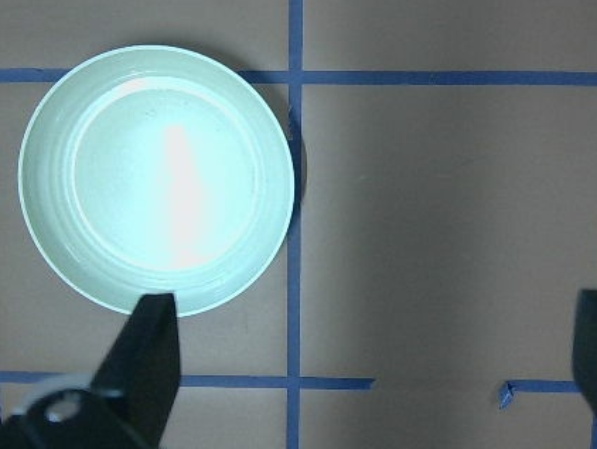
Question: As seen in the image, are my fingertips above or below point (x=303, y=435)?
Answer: above

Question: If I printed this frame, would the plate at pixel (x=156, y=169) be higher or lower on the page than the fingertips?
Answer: higher

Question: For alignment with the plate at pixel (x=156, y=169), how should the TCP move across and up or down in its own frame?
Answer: left 145 millimeters, down 42 millimeters

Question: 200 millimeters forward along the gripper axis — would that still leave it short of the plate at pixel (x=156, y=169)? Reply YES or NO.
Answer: YES

